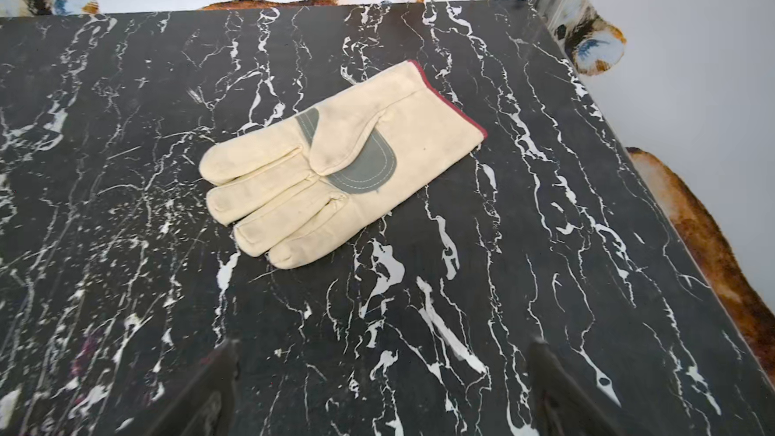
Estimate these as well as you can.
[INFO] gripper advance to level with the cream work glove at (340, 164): 18.5 cm.
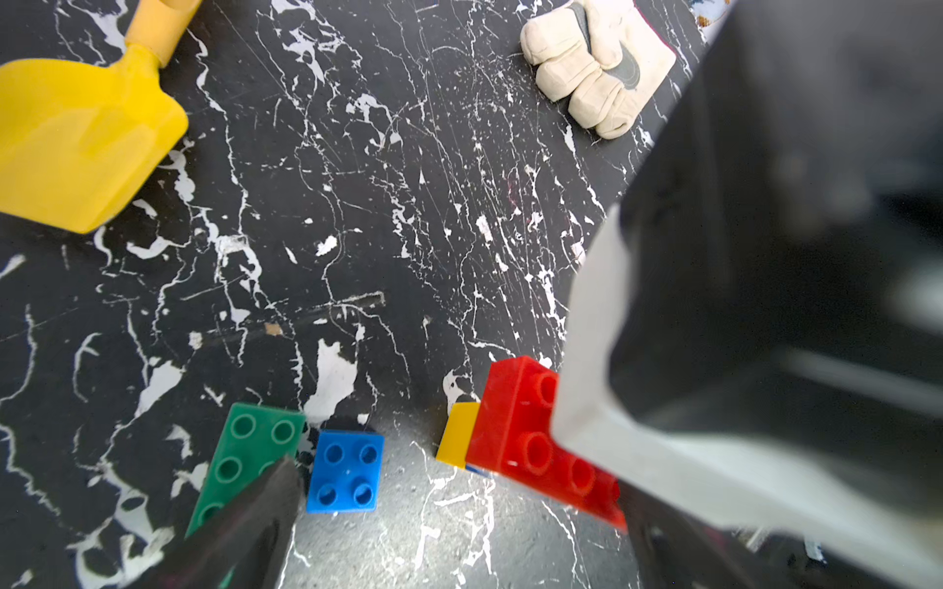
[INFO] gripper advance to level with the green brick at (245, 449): 3.4 cm.
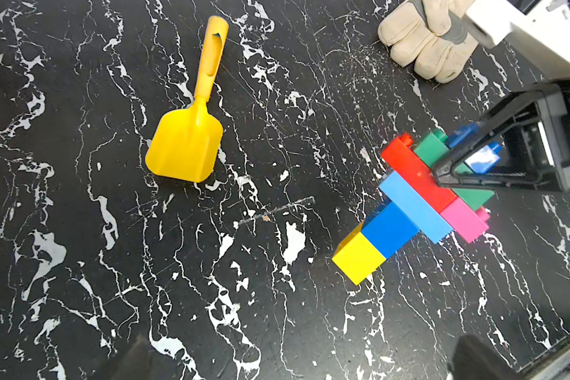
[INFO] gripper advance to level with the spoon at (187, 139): 25.1 cm.
